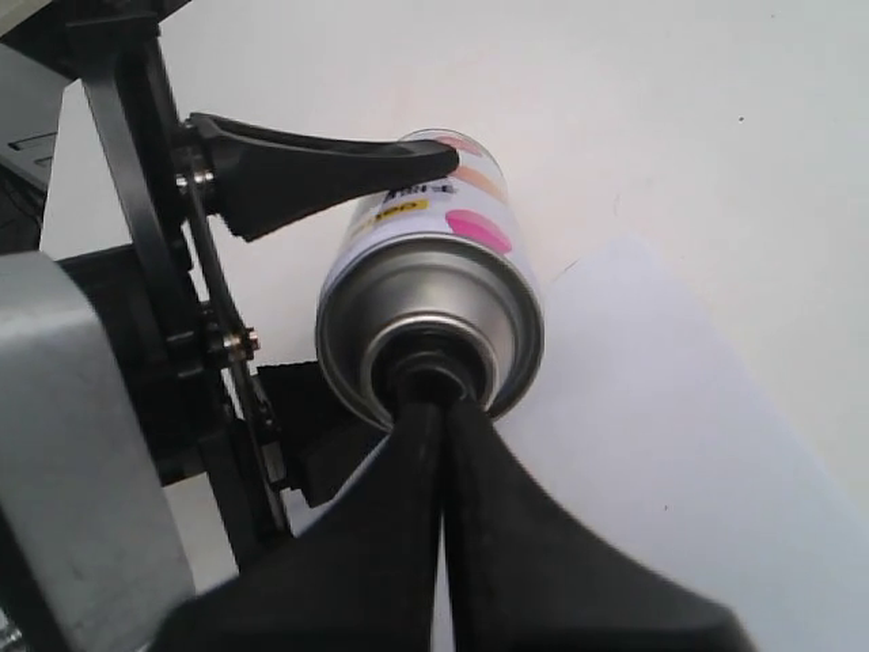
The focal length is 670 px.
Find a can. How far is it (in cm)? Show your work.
Position in the image: (429, 264)
Edges: (324, 287), (529, 266)
Size in the image = √((529 - 324)² + (287 - 266)²) = 206 px
Real size ≈ 5.0 cm
Depth = focal length · real size / size in the image = 670 · 5.0 / 206 = 16.3 cm
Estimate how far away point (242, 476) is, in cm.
20.5
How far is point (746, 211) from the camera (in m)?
0.305
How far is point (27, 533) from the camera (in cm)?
10.2
